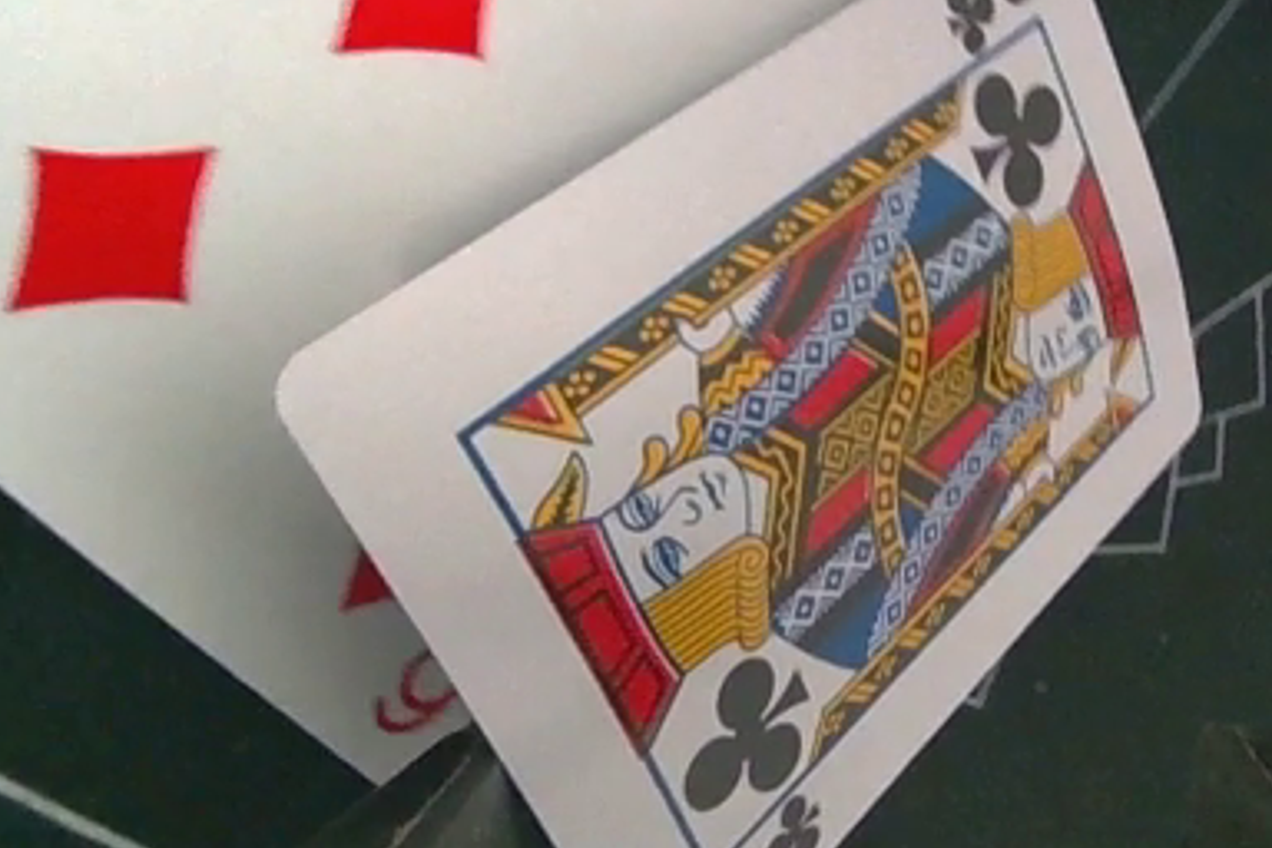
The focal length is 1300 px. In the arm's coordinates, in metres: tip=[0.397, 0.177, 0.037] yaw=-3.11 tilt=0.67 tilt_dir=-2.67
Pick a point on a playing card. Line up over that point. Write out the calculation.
Playing card: at (727, 455)
Where the gripper would land: (769, 723)
Gap right in the picture ≈ -0.003 m
Gap up in the picture ≈ 0.023 m
Picture right, in the arm's axes = (cos(yaw), sin(yaw)) = (cos(-3.11), sin(-3.11)) = (-1.000, -0.032)
Picture up, in the arm's axes = (-sin(yaw), cos(yaw)) = (0.032, -1.000)
Move = gap right × picture right + gap up × picture up = -0.003 × (-1.000, -0.032) + 0.023 × (0.032, -1.000) = (0.004, -0.023) m
Target = tip + move = (0.397, 0.177) + (0.004, -0.023) = (0.401, 0.154) m
Distance to move = √(0.004² + (-0.023)²) = 0.023 m
Already lined up (within 0.02 m)? 0.023 ≥ 0.02, so no
